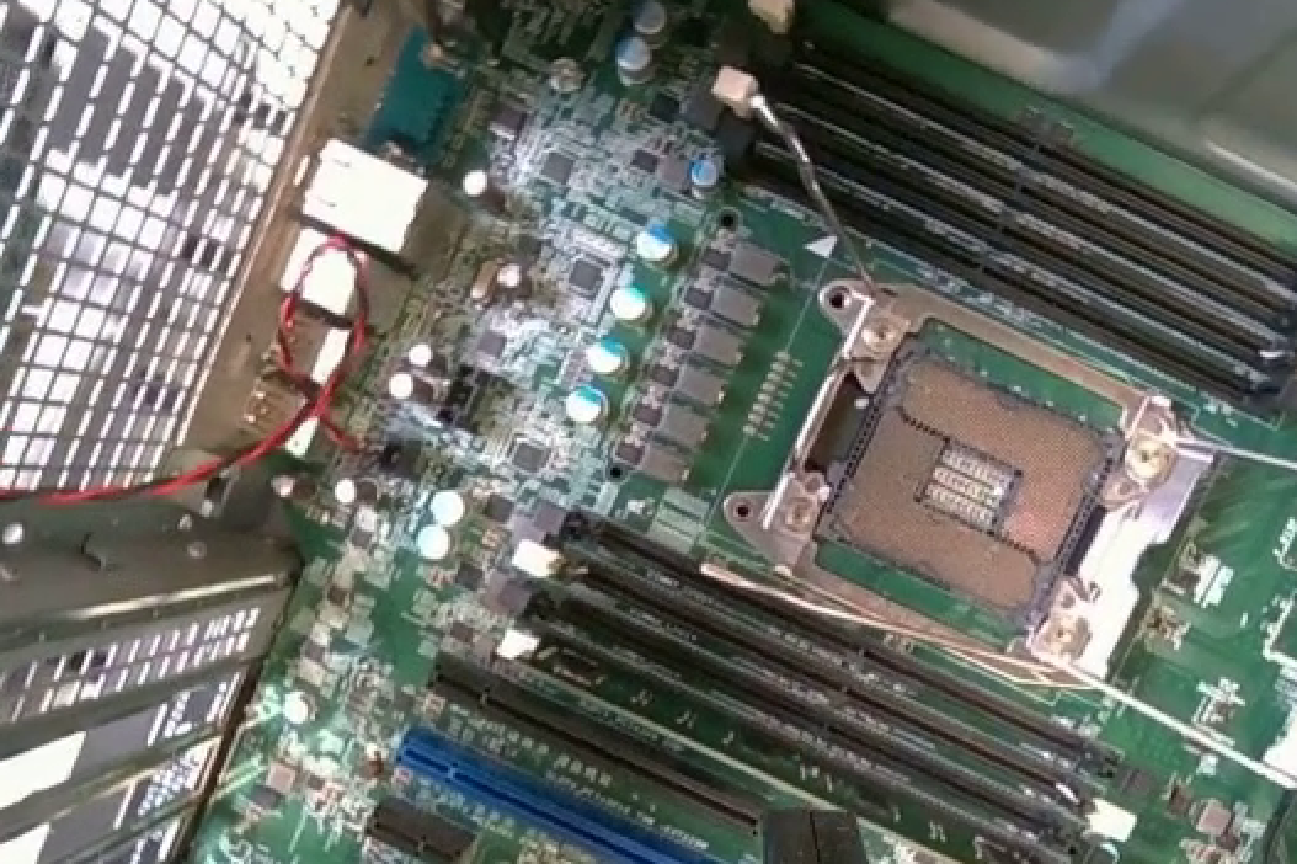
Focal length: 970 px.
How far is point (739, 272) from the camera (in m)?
0.23
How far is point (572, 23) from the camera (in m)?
0.23
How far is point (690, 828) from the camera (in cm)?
24.4
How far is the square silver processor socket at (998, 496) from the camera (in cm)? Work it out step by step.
Real size ≈ 8.3 cm
Edges: (813, 410), (1136, 560)
Size in the image = √((1136 - 813)² + (560 - 410)²) = 356 px
Depth = focal length × real size / size in the image = 970 × 8.3 / 356 = 22.6 cm
